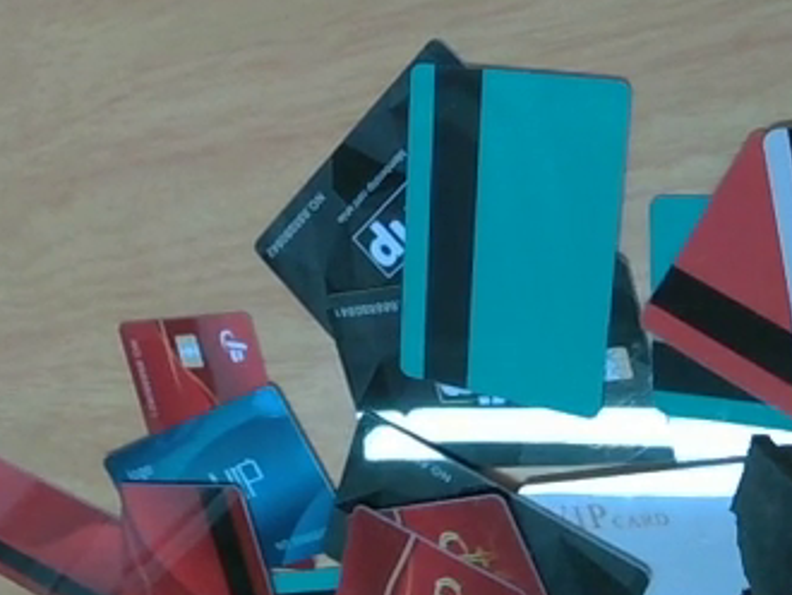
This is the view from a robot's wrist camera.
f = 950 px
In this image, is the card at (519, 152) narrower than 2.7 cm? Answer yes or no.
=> no
